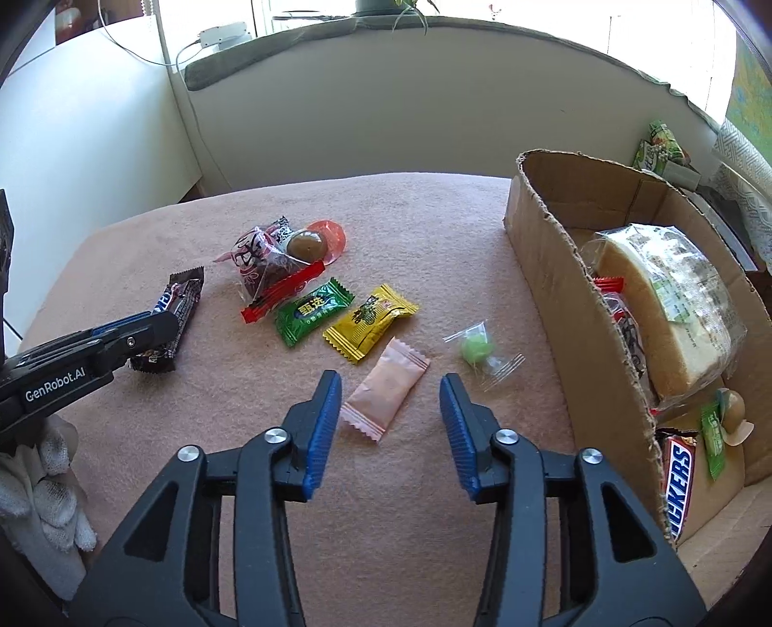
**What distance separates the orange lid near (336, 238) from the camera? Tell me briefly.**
Depth: 19.4 centimeters.

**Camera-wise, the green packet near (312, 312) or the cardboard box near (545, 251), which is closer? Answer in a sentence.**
The cardboard box is nearer the lens.

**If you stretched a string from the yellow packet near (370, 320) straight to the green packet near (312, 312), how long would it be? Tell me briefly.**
3.5 centimeters or so.

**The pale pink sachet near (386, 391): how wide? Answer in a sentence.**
My estimate is 2.1 centimeters.

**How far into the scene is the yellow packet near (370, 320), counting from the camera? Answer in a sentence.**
Its depth is about 15.1 centimeters.

